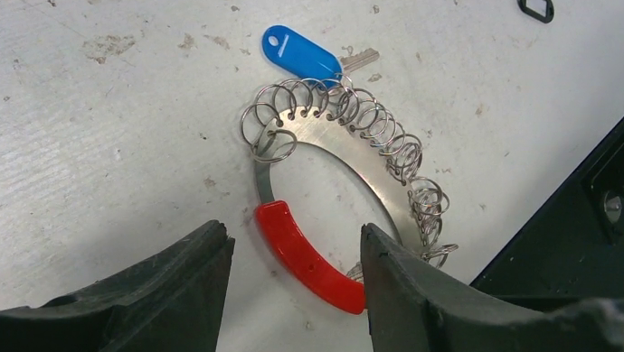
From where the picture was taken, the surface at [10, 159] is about 5.9 inches away.
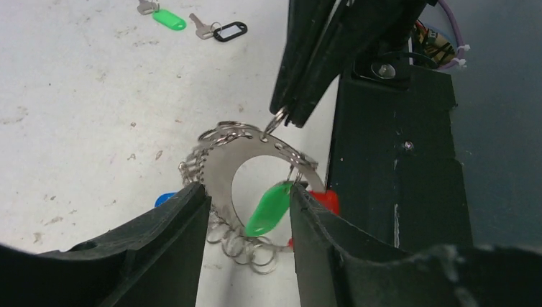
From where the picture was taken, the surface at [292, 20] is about 4.5 inches away.
